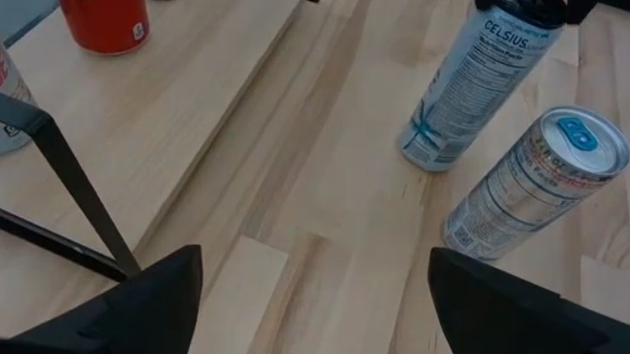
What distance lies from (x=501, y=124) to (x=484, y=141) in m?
0.03

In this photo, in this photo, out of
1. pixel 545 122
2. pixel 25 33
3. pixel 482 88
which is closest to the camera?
pixel 545 122

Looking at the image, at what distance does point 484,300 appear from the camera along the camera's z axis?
0.277 ft

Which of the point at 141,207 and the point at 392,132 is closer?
the point at 141,207

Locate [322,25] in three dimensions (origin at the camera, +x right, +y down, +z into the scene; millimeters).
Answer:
(8, -177, 489)

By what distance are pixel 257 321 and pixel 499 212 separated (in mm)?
186

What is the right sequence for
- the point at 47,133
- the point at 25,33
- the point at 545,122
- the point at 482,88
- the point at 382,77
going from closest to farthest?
the point at 47,133, the point at 545,122, the point at 482,88, the point at 25,33, the point at 382,77

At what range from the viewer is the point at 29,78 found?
319 millimetres

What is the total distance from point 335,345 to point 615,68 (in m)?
0.50

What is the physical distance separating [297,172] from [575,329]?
30.8 cm

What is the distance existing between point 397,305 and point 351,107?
0.668ft

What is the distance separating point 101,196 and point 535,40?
1.008 feet

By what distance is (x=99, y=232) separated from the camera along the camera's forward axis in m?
0.21

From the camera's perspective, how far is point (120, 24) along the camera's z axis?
0.33 meters

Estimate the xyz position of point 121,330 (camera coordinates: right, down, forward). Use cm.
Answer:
(-3.0, 2.4, 5.9)

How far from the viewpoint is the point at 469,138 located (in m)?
0.35

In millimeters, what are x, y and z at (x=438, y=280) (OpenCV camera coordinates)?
(31, 27, 104)

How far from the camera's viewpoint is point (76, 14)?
310 millimetres

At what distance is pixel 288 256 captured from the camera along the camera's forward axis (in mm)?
320

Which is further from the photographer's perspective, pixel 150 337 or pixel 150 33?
pixel 150 33

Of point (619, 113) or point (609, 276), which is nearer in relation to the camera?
point (609, 276)

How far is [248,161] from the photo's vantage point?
0.36 m

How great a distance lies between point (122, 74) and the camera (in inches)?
13.32
